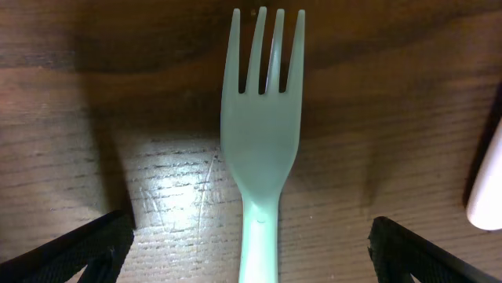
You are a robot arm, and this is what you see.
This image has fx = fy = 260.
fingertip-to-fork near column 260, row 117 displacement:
0 cm right / 4 cm up / 1 cm forward
